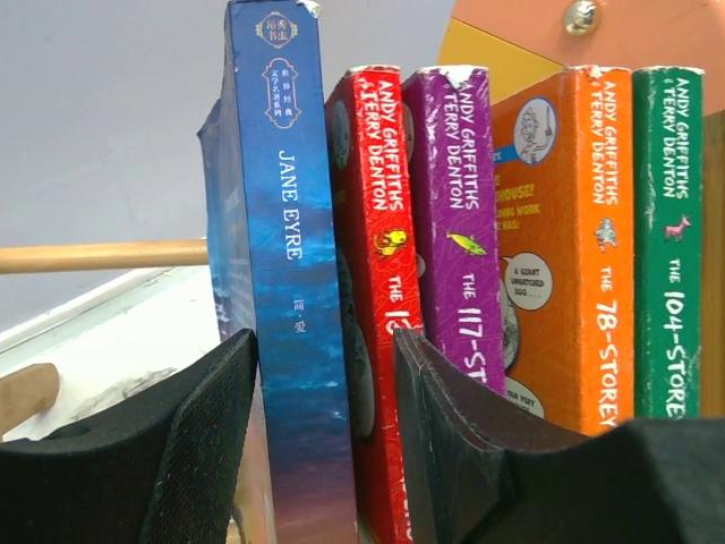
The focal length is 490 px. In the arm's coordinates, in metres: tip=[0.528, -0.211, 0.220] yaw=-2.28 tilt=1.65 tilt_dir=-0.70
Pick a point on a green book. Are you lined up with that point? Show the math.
Green book: at (668, 85)
Where the gripper would land, going straight down: (323, 338)
Gap right in the picture ≈ 0.111 m
Gap up in the picture ≈ 0.065 m
Picture right, in the arm's axes = (cos(yaw), sin(yaw)) = (cos(-2.28), sin(-2.28)) = (-0.651, -0.759)
Picture up, in the arm's axes = (-sin(yaw), cos(yaw)) = (0.759, -0.651)
Move = gap right × picture right + gap up × picture up = 0.111 × (-0.651, -0.759) + 0.065 × (0.759, -0.651) = (-0.023, -0.127) m
Target = tip + move = (0.528, -0.211) + (-0.023, -0.127) = (0.505, -0.338) m
Length of the move = √((-0.023)² + (-0.127)²) = 0.129 m
Lined up (within 0.02 m)? 0.129 ≥ 0.02, so no
